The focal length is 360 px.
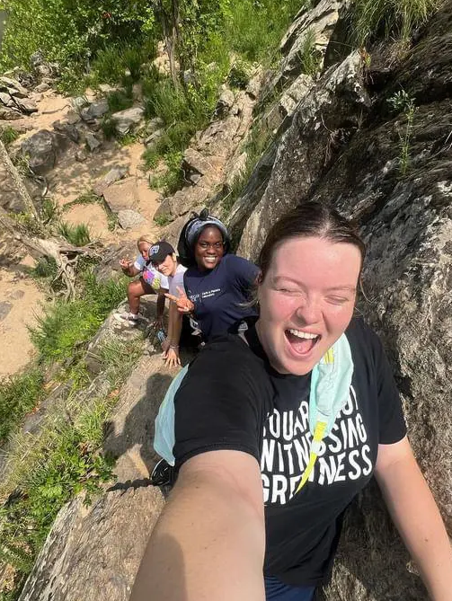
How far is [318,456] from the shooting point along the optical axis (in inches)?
53.5

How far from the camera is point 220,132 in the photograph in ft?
25.8

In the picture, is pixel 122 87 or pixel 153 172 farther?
pixel 122 87

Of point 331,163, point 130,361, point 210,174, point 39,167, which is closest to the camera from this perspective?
point 331,163

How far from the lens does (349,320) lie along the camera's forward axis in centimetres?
134

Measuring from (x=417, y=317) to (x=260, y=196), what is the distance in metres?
3.00

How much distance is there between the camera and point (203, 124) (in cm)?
835

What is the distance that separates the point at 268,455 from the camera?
1.29 metres

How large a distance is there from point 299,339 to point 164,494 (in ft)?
6.62

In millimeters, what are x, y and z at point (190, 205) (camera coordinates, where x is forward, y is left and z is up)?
(7421, 741, 1925)

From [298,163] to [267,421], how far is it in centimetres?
274

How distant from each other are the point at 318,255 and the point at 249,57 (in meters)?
9.16

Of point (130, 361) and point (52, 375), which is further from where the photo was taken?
point (52, 375)

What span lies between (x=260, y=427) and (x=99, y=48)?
13.5 m

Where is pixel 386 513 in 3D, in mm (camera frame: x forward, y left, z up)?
(1665, -726, -966)

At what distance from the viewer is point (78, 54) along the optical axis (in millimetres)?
10915

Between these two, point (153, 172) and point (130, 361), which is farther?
point (153, 172)

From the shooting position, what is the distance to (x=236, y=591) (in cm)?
82

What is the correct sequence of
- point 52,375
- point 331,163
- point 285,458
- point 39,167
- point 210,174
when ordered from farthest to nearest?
point 39,167
point 210,174
point 52,375
point 331,163
point 285,458

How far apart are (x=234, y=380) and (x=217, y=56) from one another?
9.44 meters

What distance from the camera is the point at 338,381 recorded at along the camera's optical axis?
139cm

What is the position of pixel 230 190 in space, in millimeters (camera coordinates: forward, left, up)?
(5780, -62, 1732)

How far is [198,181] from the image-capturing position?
7.74 metres
